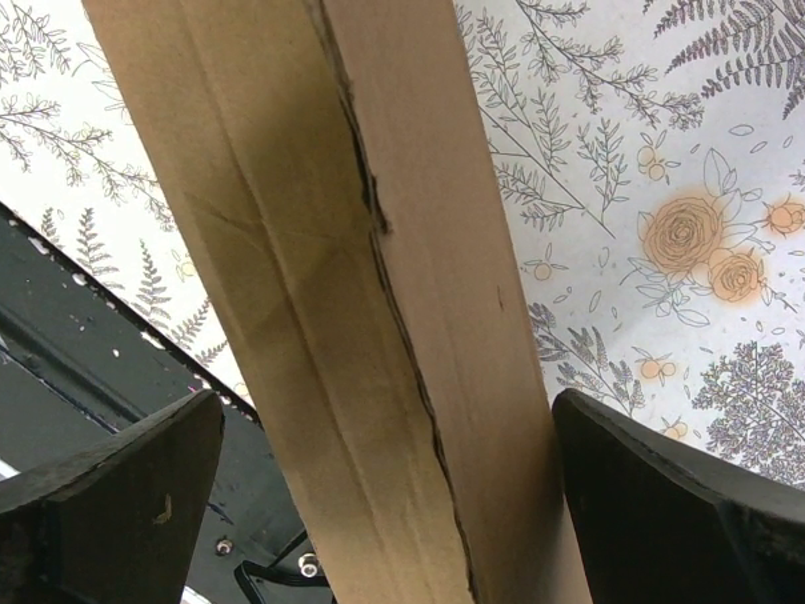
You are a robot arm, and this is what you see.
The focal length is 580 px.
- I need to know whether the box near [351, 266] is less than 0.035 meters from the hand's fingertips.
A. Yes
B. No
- B
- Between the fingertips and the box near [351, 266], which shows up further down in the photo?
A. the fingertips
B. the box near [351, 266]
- A
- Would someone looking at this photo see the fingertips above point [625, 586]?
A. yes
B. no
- A
